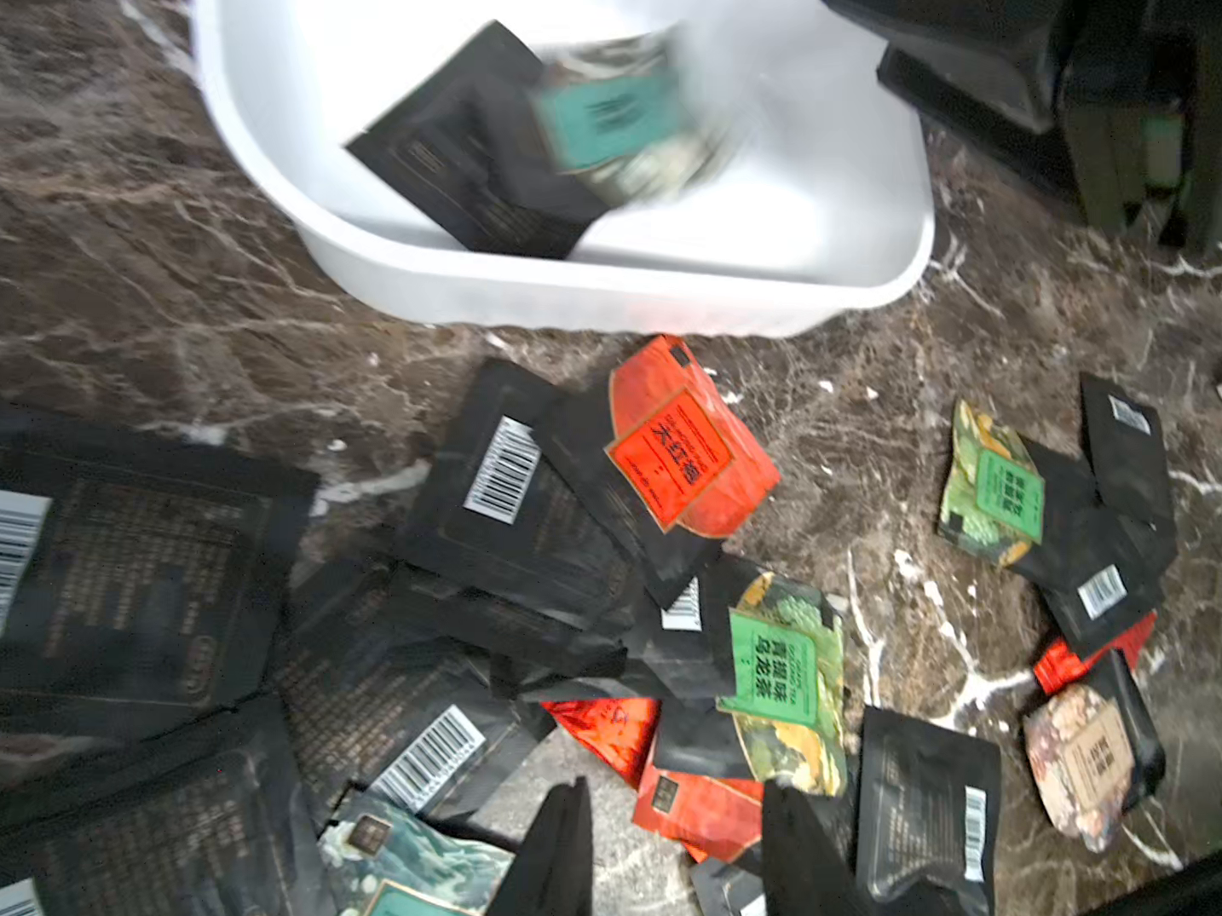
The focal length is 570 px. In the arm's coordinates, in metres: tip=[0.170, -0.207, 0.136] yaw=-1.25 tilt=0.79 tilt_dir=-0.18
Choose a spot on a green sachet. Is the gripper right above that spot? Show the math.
Green sachet: at (992, 511)
Spot straight below the gripper: (547, 713)
Error right in the image ≈ 0.235 m
Error up in the image ≈ 0.082 m
Image right, in the arm's axes = (cos(yaw), sin(yaw)) = (cos(-1.25), sin(-1.25)) = (0.315, -0.949)
Image up, in the arm's axes = (-sin(yaw), cos(yaw)) = (0.949, 0.315)
Move = error right · image right + error up · image up = 0.235 · (0.315, -0.949) + 0.082 · (0.949, 0.315) = (0.152, -0.197) m
Target = tip + move = (0.170, -0.207) + (0.152, -0.197) = (0.322, -0.404) m
Length of the move = √(0.152² + (-0.197)²) = 0.249 m
Lined up (within 0.02 m)? 0.249 ≥ 0.02, so no
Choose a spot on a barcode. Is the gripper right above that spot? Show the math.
Barcode: at (498, 490)
Spot straight below the gripper: (547, 713)
Error right in the image ≈ -0.022 m
Error up in the image ≈ 0.070 m
Image right, in the arm's axes = (cos(yaw), sin(yaw)) = (cos(-1.25), sin(-1.25)) = (0.315, -0.949)
Image up, in the arm's axes = (-sin(yaw), cos(yaw)) = (0.949, 0.315)
Move = error right · image right + error up · image up = -0.022 · (0.315, -0.949) + 0.070 · (0.949, 0.315) = (0.060, 0.043) m
Target = tip + move = (0.170, -0.207) + (0.060, 0.043) = (0.230, -0.164) m
Length of the move = √(0.060² + 0.043²) = 0.074 m
Lined up (within 0.02 m)? 0.074 ≥ 0.02, so no
